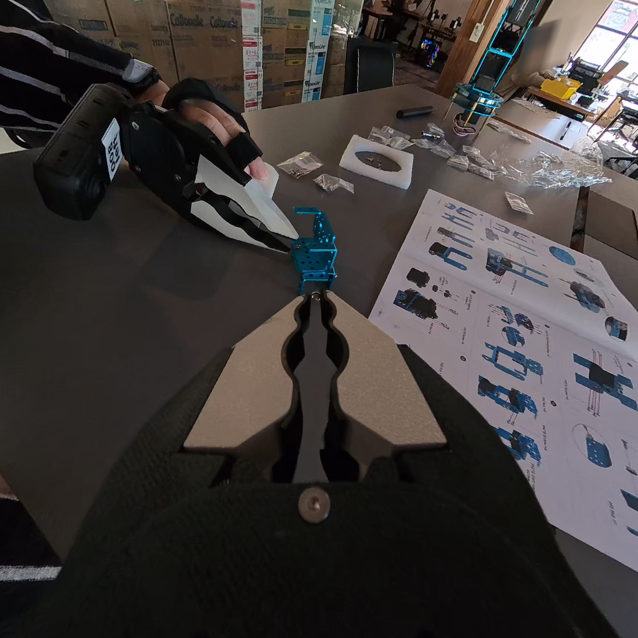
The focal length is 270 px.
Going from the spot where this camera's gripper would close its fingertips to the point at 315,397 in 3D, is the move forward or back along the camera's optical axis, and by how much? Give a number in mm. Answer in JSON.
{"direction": "forward", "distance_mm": 47}

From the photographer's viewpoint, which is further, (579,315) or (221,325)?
(579,315)

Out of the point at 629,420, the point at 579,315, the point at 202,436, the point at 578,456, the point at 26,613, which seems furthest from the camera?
the point at 579,315

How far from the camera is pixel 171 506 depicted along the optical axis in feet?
0.176

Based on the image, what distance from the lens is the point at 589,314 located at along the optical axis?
30.4cm

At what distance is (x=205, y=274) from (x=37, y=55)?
236 millimetres

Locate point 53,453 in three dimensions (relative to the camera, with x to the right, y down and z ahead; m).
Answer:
(-0.150, 0.076, 0.151)

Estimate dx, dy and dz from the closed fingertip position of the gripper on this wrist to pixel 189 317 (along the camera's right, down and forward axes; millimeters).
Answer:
(-104, 12, 65)

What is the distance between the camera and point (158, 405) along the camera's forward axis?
6.92 inches

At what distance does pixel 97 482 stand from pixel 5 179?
1.054ft

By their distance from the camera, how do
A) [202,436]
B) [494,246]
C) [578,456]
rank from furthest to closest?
[494,246], [578,456], [202,436]

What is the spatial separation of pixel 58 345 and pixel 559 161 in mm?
1029

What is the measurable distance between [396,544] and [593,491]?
261 mm

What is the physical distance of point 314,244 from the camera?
23.4 cm

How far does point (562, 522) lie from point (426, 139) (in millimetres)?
673

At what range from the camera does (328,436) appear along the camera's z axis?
18.5 centimetres

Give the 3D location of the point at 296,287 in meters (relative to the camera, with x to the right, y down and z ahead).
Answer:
(-0.022, -0.031, 0.260)

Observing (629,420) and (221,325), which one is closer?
(221,325)

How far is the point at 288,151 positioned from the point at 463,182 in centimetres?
32.2

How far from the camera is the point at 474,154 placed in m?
0.581

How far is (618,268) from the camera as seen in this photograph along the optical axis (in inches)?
16.30

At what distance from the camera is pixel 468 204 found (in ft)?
1.458

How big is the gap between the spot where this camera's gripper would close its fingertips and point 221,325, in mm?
104

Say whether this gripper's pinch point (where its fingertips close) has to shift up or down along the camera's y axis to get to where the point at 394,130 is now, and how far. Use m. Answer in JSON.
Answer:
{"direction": "up", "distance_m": 0.396}

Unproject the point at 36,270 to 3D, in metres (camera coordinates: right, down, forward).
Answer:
(-0.227, -0.039, 0.215)

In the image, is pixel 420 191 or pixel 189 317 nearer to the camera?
pixel 189 317

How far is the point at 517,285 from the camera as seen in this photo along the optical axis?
314 millimetres
